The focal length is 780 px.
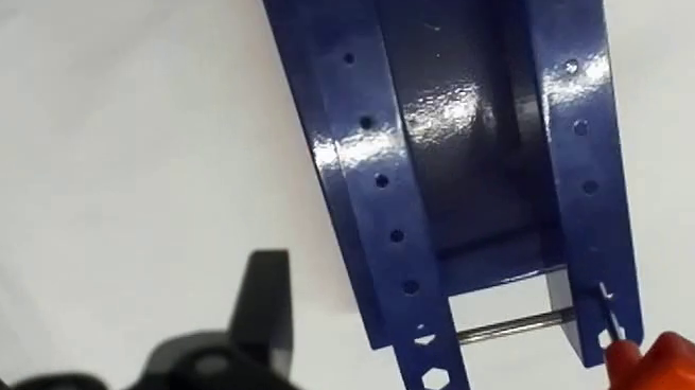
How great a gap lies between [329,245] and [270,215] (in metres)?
0.031

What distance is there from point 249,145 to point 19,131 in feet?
0.316

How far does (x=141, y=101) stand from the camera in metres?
0.337

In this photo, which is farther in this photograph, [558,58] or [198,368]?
[558,58]

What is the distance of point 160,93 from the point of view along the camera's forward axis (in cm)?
33.6

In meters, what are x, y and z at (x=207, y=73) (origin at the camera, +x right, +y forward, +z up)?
(-0.058, 0.334, 0.050)

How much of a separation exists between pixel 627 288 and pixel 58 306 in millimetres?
254

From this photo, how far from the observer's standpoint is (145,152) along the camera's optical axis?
34.4cm

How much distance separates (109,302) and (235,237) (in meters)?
0.068

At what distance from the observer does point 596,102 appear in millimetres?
277

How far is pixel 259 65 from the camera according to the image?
1.089ft

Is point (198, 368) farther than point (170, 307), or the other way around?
point (170, 307)

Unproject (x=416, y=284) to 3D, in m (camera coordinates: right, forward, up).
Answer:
(0.027, 0.299, -0.035)

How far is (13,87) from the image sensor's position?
0.336 meters

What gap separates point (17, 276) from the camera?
1.185ft

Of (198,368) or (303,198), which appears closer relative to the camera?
(198,368)

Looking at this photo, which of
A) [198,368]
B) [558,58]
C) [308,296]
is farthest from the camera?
[308,296]

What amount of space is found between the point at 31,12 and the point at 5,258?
109mm

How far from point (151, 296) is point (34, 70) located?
10.9 cm

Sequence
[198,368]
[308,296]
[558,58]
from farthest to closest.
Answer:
[308,296]
[558,58]
[198,368]

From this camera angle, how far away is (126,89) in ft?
1.102

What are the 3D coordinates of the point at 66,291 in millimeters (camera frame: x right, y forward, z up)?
(-129, 365, -45)

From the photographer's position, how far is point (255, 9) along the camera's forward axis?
32.6 cm
